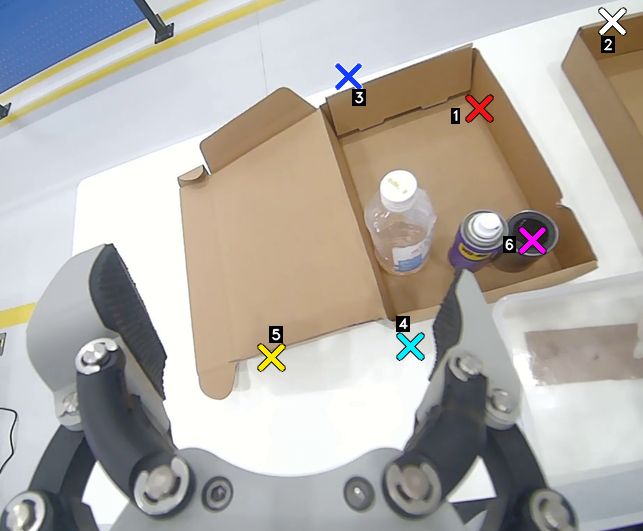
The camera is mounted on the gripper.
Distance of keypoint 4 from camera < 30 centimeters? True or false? False
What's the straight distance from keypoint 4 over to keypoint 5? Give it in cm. ~18.3 centimeters
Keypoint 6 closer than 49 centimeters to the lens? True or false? True
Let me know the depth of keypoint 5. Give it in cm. About 45.1 centimeters.
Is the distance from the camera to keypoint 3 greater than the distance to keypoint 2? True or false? True
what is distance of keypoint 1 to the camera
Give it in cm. The depth is 47.7 centimeters.
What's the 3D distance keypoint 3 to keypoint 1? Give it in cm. Around 127.6 centimeters, point to point.
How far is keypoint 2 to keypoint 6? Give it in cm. ~31.8 centimeters
